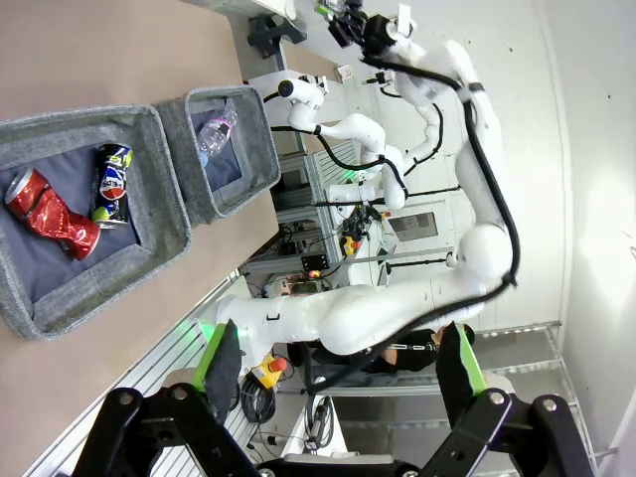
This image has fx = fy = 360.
Q1. So how far away from us is the baskets at (174, 213) in this picture, in centimetres?
A1. 50.0

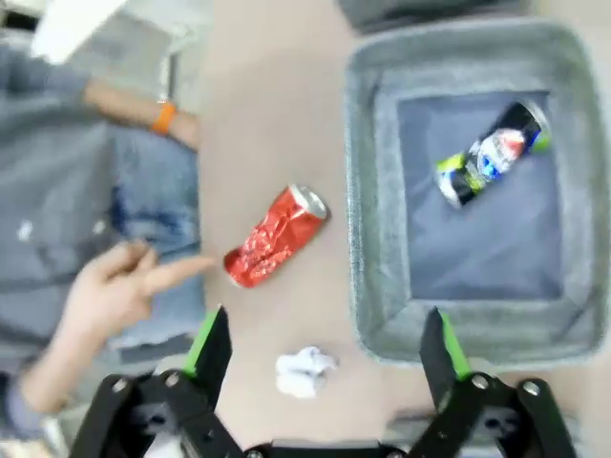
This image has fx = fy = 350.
Q2. So how far away from us is the crushed dark can at (492, 155) in this picture, in centimetres?
A2. 25.9

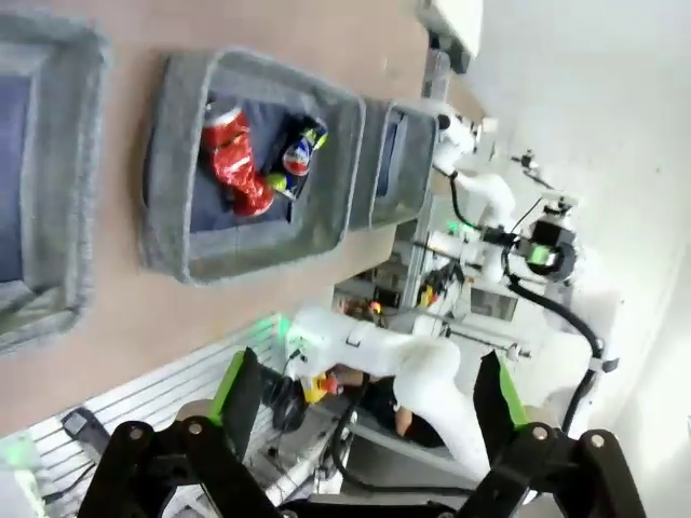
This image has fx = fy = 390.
Q3. So how far away from us is the red can at (233, 165) in this picture, in centimetres?
A3. 38.5

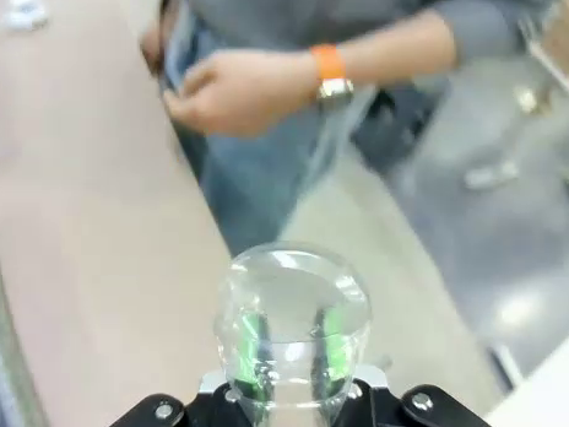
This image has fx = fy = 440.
Q4. So how far away from us is the cup at (291, 303) in this picture, in centimetres?
A4. 12.5

